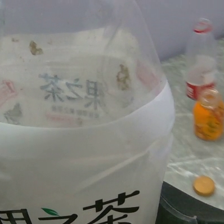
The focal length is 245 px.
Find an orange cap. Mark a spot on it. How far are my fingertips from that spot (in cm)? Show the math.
Where the fingertips would meet: pixel (78, 164), depth ~ 14.9 cm
Orange cap: pixel (204, 184), depth ~ 48.1 cm
Forward = object depth - fingertip depth = 48.1 - 14.9 = 33.2 cm
Right of the fingertips ~ 23.6 cm
Down from the fingertips ~ 8.2 cm
Distance = sqrt(forward**2 + right**2 + down**2) = sqrt(33.2**2 + 23.6**2 + 8.2**2) = 41.6 cm
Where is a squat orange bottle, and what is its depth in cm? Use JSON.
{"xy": [209, 116], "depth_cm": 49.8}
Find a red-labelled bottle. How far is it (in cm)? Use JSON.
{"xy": [201, 63], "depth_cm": 49.8}
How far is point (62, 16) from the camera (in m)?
0.074
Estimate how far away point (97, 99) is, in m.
0.065
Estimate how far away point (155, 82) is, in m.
0.072
